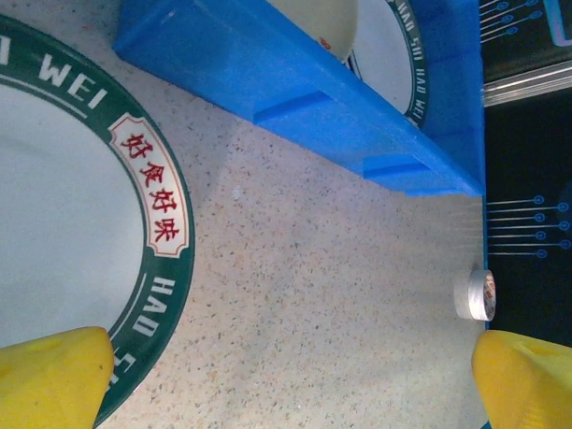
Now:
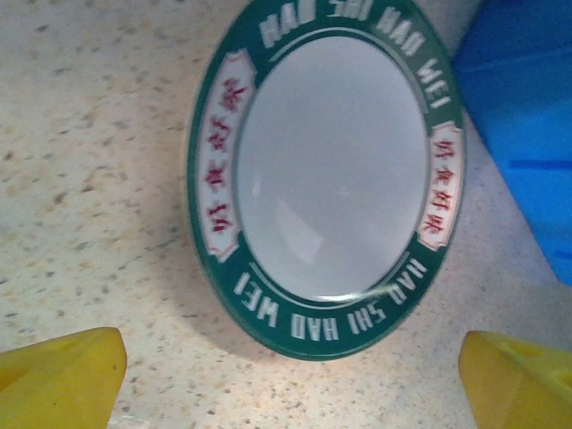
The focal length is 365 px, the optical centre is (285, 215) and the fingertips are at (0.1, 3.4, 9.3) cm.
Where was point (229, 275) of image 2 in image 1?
out of view
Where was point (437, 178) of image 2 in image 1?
[147, 179]
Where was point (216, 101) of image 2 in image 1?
out of view
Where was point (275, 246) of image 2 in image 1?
out of view
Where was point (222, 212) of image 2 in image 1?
out of view
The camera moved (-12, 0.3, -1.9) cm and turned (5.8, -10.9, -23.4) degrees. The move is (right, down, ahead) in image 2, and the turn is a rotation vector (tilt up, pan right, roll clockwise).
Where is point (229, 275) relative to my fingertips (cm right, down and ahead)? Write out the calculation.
Same point in image 1: out of view, so can't triangulate
Depth ~ 14.0 cm
Right of the camera = (x - centre x) * depth / focal length = (229 - 285) * 14.0 / 365 = -2.1 cm
Down from the camera = (y - centre y) * depth / focal length = (275 - 215) * 14.0 / 365 = 2.3 cm
Offset = (right, down, depth) - fingertips = (-2.1, 2.3, 14.0) - (0.1, 3.4, 9.3) = (-2.2, -1.1, 4.7) cm
Between the fingers? no
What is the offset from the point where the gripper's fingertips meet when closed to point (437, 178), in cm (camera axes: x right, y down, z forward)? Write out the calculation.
Same point in image 1: (147, 179)
Lens distortion: small
Corrected for the turn = (147, 179) rotated by (-5.8, 10.9, 23.4) degrees = (238, 181)
Disparity in x = 238 - 437 = -199 px
Pixels from centre = 238 - 285 = -47 px
Depth = (focal length * move right - pixels from centre * move ahead) / disparity = (365 * (-12) - (-47) * (-1.9)) / (-199) = (-4380 - 89.3) / (-199) = -4469.3 / (-199) = 22.5 cm
Right of the camera = (x - centre x) * depth / focal length = (437 - 285) * 22.5 / 365 = 9.4 cm
Down from the camera = (y - centre y) * depth / focal length = (178 - 215) * 22.5 / 365 = -2.3 cm
Offset = (right, down, depth) - fingertips = (9.4, -2.3, 22.5) - (0.1, 3.4, 9.3) = (9.3, -5.7, 13.2) cm
Between the fingers? no
